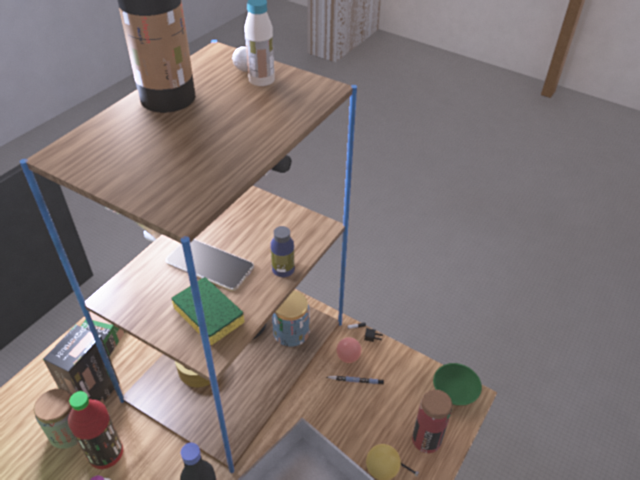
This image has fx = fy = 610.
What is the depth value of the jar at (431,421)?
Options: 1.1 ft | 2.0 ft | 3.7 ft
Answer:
3.7 ft
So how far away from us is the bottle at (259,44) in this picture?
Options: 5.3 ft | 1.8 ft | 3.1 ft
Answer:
3.1 ft
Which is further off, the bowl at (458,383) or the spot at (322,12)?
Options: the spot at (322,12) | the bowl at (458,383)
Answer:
the spot at (322,12)
